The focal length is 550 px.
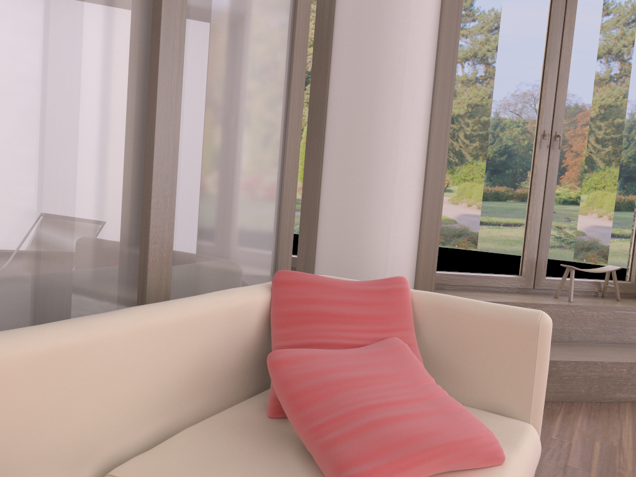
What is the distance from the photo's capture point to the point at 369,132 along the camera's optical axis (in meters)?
3.28

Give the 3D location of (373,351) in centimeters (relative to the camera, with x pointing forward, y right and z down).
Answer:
(157, 16, 32)

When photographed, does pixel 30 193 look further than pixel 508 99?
No

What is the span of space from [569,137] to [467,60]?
0.91 meters

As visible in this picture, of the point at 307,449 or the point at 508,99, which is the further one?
the point at 508,99

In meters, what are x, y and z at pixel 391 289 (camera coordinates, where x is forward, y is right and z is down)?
(1.82, 0.24, 0.17)

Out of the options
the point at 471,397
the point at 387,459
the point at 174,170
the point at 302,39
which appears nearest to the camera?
the point at 387,459

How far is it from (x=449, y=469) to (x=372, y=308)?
23.7 inches

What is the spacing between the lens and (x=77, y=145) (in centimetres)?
144

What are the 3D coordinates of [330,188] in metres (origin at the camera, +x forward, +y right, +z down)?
(3.42, 0.08, -0.31)

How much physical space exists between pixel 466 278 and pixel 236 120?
2328mm

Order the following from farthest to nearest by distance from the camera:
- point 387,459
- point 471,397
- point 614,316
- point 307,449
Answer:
1. point 614,316
2. point 471,397
3. point 307,449
4. point 387,459

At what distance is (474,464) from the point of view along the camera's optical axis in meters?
1.29

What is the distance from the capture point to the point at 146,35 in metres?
1.59

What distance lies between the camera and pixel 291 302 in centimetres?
173

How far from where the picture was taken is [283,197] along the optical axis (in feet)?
7.23

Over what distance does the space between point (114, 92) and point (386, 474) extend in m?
1.20

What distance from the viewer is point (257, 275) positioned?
2.13 metres

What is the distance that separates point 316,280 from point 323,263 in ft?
5.49

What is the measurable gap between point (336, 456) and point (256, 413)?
41cm

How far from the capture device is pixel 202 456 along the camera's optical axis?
4.19ft

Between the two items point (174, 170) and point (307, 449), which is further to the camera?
point (174, 170)

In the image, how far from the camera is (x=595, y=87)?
3.79m
